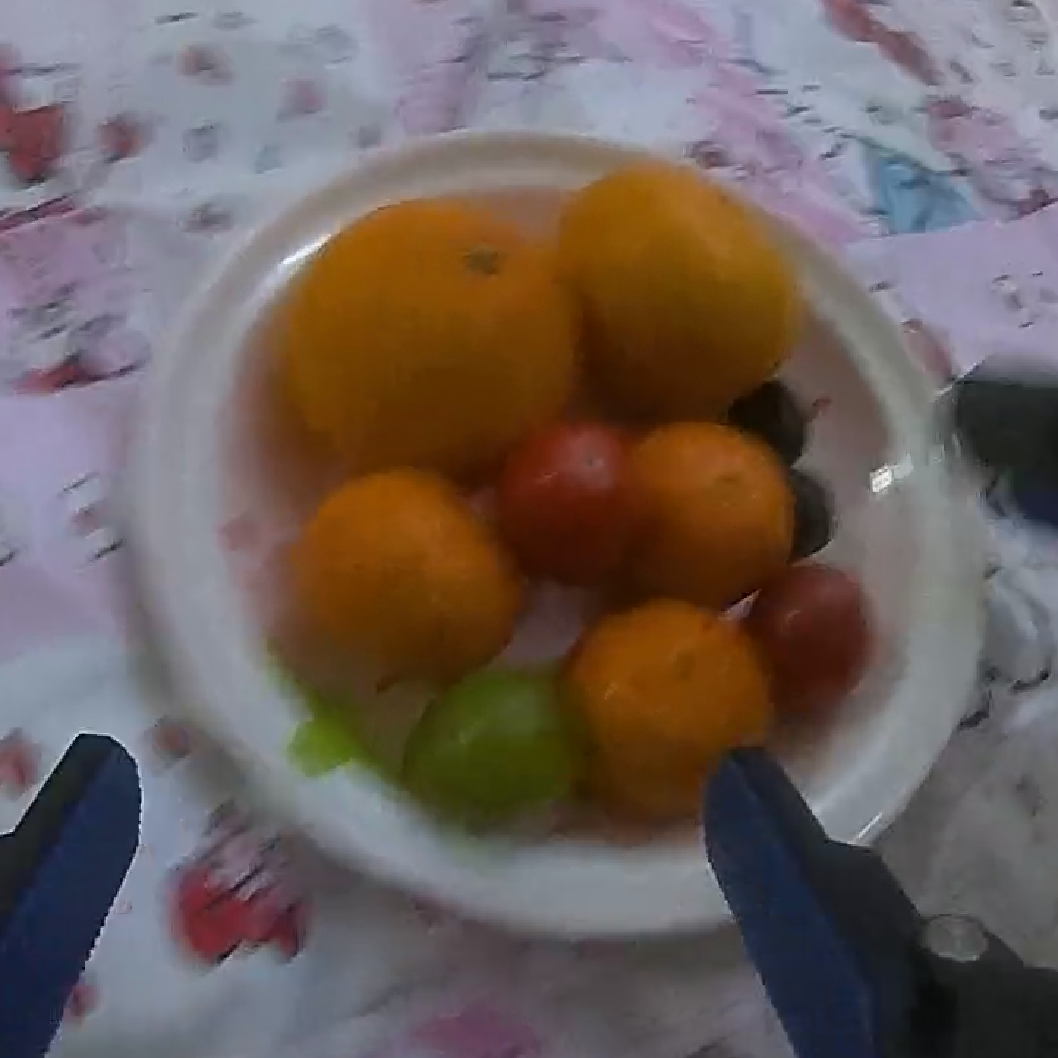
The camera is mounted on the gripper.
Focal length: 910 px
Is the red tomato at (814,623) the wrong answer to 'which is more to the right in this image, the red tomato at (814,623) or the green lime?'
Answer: No
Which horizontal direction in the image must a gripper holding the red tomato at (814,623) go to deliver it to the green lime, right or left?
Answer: Left
